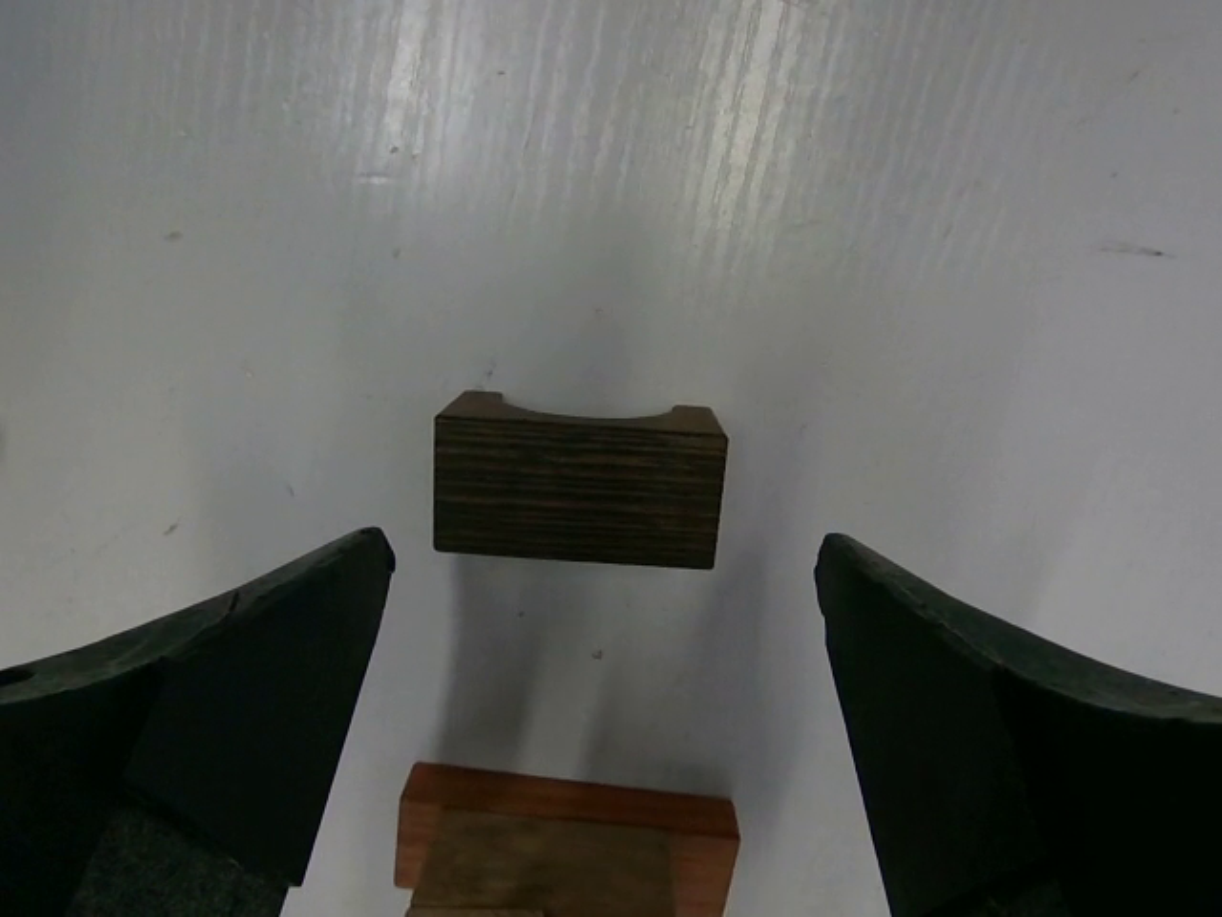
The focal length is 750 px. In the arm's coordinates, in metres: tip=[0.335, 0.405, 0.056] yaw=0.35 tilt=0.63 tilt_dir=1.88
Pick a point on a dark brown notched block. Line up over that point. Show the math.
Dark brown notched block: pixel (527, 486)
Where the gripper would land: (600, 532)
Offset right in the image ≈ -0.015 m
Offset up in the image ≈ 0.011 m
Image right, in the arm's axes = (cos(yaw), sin(yaw)) = (cos(0.35), sin(0.35)) = (0.939, 0.343)
Image up, in the arm's axes = (-sin(yaw), cos(yaw)) = (-0.343, 0.939)
Move = offset right × image right + offset up × image up = -0.015 × (0.939, 0.343) + 0.011 × (-0.343, 0.939) = (-0.018, 0.005) m
Goal = tip + move = (0.335, 0.405) + (-0.018, 0.005) = (0.317, 0.410) m
Length of the move = √((-0.018)² + 0.005²) = 0.019 m
Lined up to begin with (within 0.02 m)? 0.019 < 0.02, so yes
